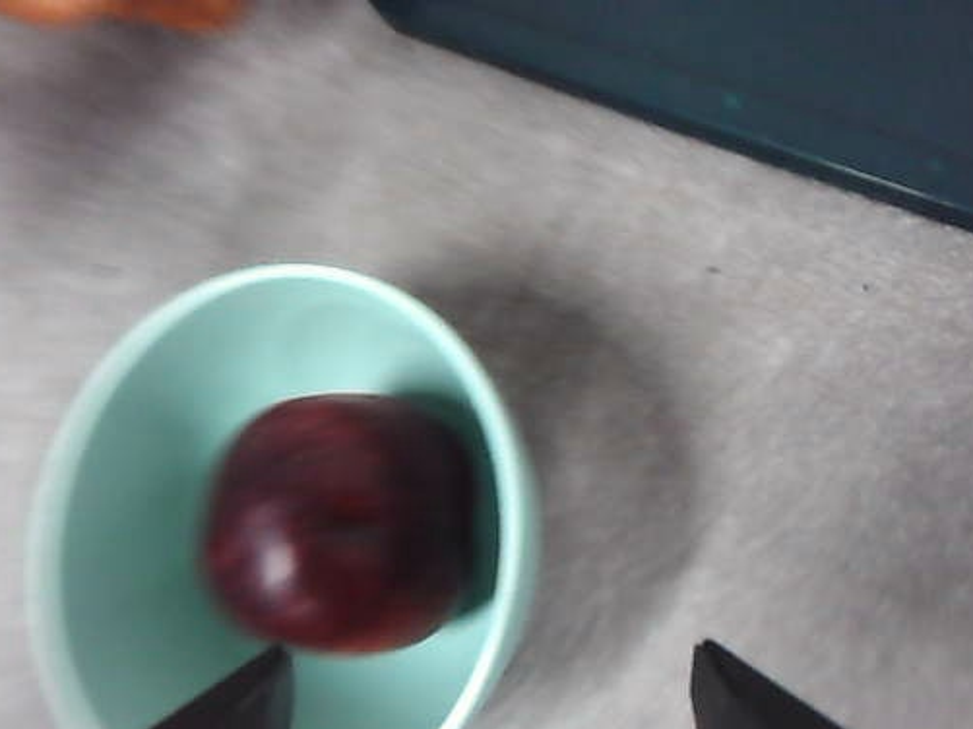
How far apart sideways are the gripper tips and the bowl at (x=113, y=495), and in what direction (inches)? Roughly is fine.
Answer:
Left by 3 inches.
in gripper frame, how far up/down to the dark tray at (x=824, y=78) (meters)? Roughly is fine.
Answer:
Up by 0.08 meters.
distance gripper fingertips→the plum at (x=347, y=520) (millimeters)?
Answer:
60 millimeters.
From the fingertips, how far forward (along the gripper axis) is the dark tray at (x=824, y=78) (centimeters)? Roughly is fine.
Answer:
12 centimeters.
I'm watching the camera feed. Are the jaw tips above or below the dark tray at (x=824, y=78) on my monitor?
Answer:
Below.
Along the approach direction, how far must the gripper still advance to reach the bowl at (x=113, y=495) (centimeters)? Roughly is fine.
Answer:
8 centimeters.
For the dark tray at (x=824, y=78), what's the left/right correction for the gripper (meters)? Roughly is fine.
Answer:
Right by 0.08 meters.
